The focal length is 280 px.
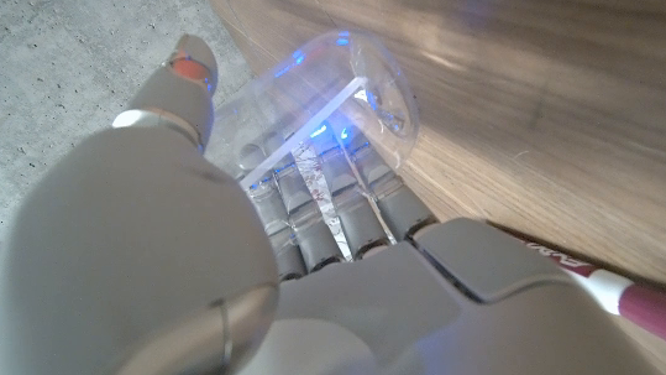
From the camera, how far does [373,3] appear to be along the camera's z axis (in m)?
0.165

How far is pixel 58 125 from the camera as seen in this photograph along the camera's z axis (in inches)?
24.50

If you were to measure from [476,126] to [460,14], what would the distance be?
0.057 m

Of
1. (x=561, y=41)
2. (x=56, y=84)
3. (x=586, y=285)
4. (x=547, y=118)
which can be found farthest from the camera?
(x=56, y=84)

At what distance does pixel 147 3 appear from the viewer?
0.601 m

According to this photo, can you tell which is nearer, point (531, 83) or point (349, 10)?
point (531, 83)

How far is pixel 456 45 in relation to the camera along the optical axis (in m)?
0.134

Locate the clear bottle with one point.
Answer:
(329, 87)

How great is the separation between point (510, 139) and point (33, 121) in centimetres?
88.7

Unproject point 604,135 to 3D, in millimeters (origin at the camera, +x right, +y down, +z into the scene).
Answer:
(97, -17, 104)

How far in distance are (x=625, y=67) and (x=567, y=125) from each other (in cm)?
2.8

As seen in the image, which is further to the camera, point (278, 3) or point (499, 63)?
point (278, 3)

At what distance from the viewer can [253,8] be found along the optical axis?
37.8 centimetres

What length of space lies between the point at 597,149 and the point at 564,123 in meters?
0.014

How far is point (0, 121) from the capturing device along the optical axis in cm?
56.6

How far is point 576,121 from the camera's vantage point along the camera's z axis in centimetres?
10.9

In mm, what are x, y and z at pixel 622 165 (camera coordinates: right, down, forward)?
(105, -7, 105)

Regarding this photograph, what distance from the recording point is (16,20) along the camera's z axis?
20.05 inches
